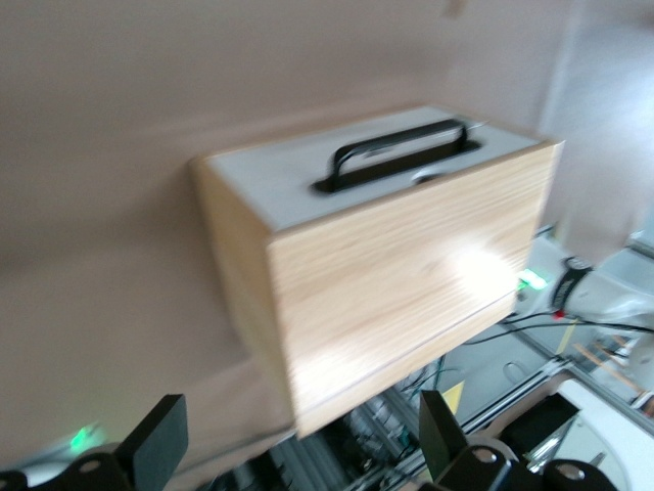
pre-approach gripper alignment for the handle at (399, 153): 8 centimeters to the right, 14 centimeters up
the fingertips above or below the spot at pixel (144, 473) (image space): above
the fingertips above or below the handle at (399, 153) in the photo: below
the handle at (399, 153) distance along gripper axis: 25 centimeters
